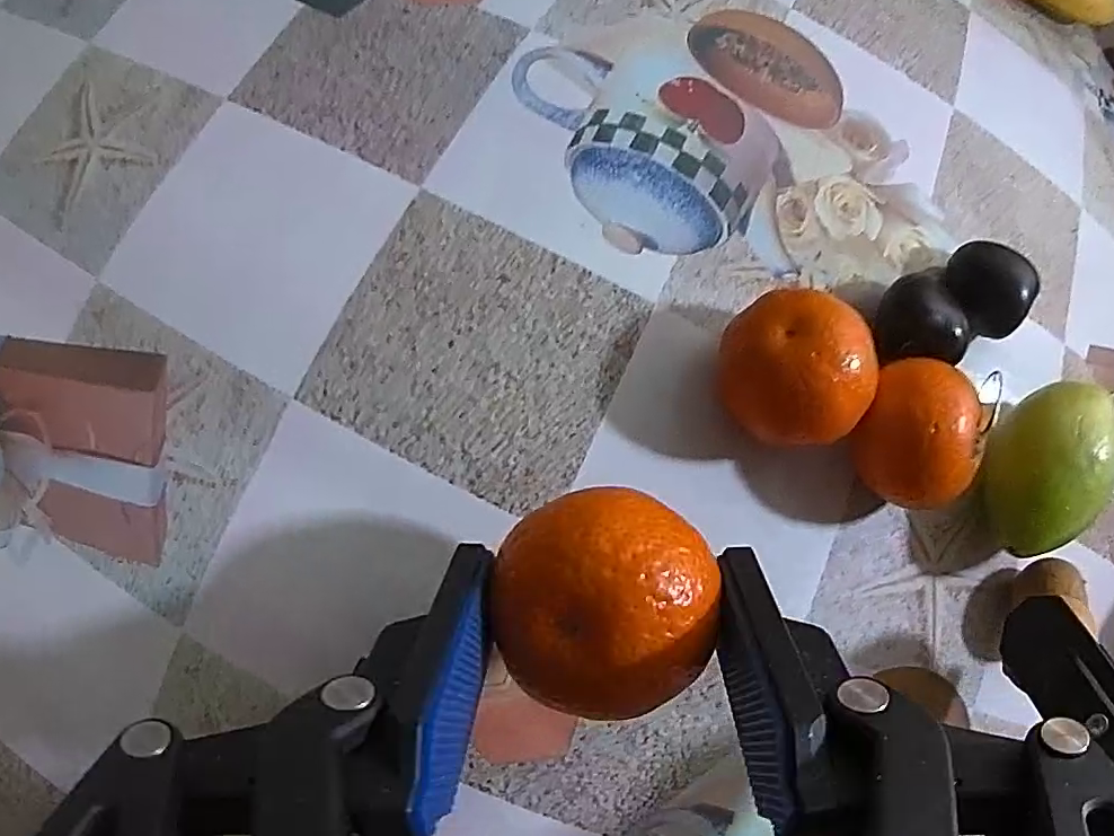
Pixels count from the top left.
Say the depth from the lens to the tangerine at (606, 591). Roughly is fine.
Roughly 0.10 meters.
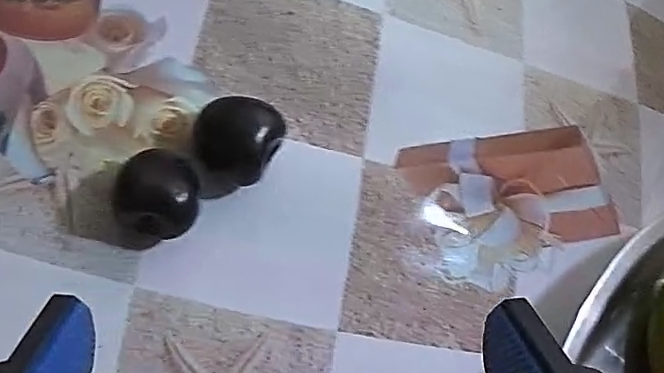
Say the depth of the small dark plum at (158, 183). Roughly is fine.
Roughly 0.17 meters.
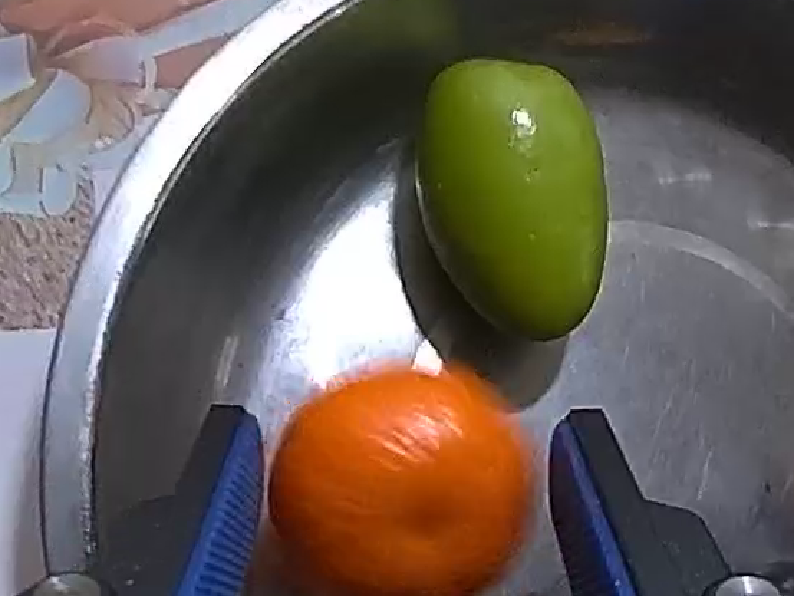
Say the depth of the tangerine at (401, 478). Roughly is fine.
Roughly 0.12 meters.
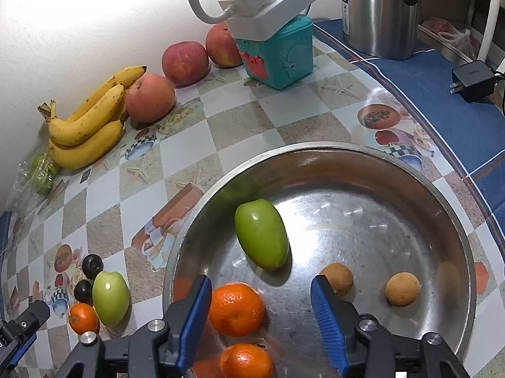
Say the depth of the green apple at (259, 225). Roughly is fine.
Roughly 0.16 meters.
